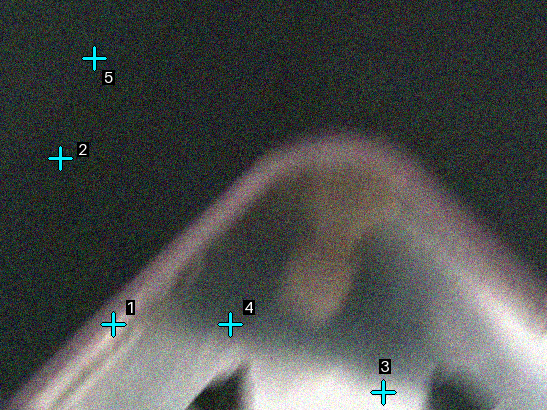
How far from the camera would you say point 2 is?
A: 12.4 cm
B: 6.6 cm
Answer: A: 12.4 cm
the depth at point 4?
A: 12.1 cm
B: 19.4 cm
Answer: A: 12.1 cm
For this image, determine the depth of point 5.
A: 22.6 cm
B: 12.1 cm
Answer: B: 12.1 cm
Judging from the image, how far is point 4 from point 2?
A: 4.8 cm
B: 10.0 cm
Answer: A: 4.8 cm
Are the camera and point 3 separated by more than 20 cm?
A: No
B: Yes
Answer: A: No
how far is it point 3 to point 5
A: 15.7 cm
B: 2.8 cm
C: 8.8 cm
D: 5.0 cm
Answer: C: 8.8 cm
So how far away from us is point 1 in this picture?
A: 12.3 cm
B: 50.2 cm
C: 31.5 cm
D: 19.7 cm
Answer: A: 12.3 cm
